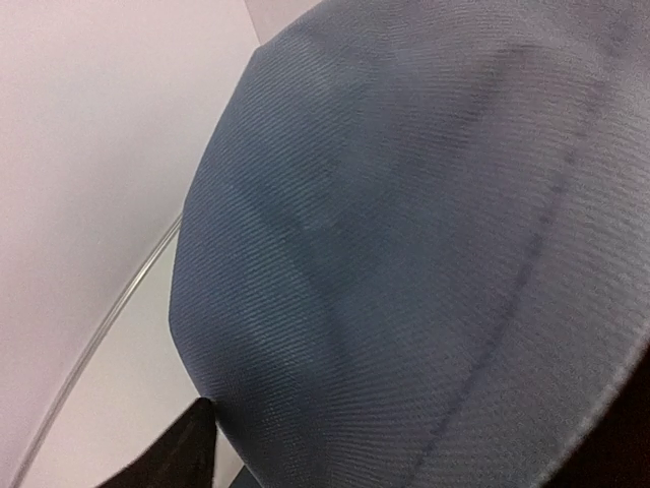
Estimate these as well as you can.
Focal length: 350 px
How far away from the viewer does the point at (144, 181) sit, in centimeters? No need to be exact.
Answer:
Approx. 56 centimeters.
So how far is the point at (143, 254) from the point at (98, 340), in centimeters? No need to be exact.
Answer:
Approx. 18 centimeters.
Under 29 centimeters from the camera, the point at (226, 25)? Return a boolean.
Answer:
False
